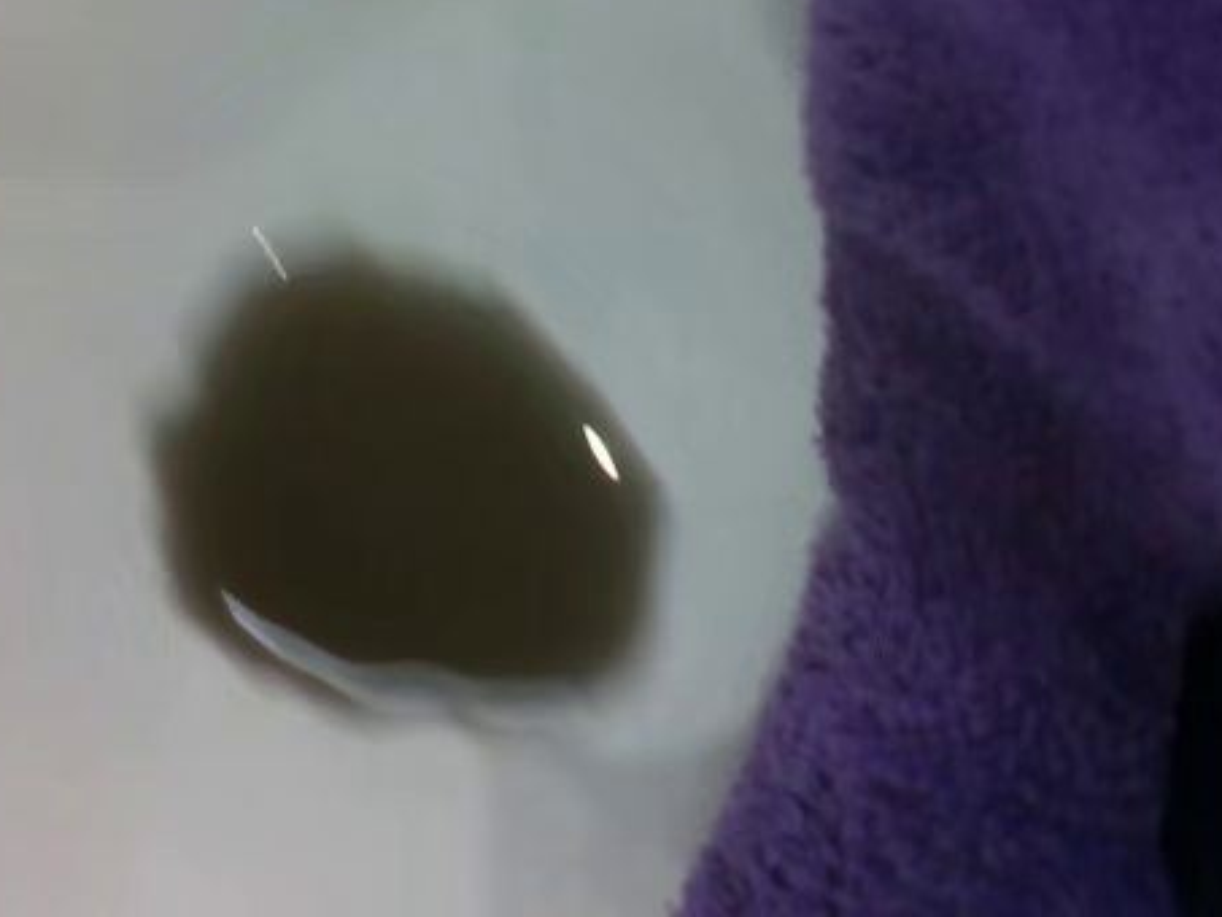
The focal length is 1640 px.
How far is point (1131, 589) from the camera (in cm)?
11.2
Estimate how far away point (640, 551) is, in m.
0.133
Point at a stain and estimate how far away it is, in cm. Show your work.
Location: (381, 470)
Endpoints: (160, 492), (638, 455)
Apparent span = √((638 − 160)² + (492 − 455)²) = 479 px
True span ≈ 4.0 cm
Distance from the camera = focal length × true span ÷ apparent span = 1640 × 4.0 ÷ 479 = 13.7 cm
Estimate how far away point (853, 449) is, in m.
0.119
